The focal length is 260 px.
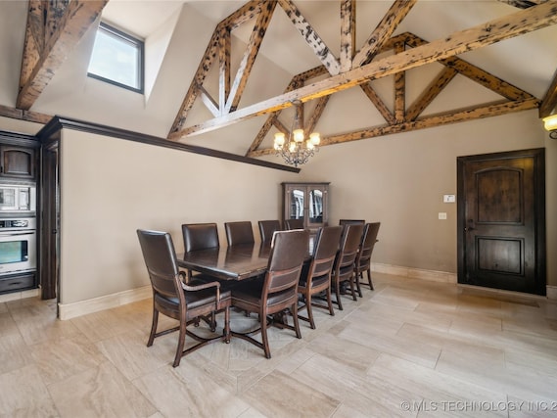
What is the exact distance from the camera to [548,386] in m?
1.95

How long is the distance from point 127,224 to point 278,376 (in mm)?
2790

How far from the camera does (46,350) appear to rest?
7.21 ft

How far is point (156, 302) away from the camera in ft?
7.49

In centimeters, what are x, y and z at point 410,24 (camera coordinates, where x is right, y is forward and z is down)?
(193, 394, -271)

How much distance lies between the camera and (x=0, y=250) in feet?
10.5

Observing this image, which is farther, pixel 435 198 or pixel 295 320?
pixel 435 198

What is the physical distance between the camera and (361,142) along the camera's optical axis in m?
5.53

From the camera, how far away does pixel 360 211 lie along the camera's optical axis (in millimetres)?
5584

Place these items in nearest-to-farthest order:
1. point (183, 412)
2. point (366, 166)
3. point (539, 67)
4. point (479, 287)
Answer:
point (183, 412) → point (539, 67) → point (479, 287) → point (366, 166)

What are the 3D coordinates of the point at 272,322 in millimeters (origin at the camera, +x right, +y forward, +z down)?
(-68, 2693, 1174)

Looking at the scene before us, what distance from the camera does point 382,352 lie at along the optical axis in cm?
233

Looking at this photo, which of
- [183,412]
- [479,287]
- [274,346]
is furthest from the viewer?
[479,287]

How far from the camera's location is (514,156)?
4.13 metres

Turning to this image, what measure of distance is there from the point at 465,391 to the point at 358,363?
702mm

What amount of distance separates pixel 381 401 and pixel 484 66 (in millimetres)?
4642

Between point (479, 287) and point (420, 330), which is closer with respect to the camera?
point (420, 330)

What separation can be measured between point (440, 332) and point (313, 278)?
4.53 ft

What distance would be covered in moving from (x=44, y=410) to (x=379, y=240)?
5.13 m

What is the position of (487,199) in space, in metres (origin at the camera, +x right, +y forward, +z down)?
(3.34, 4.34, -0.16)

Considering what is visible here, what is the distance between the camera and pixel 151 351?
2.22 m

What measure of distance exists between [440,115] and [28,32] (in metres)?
5.96

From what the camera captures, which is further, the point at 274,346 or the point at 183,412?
the point at 274,346
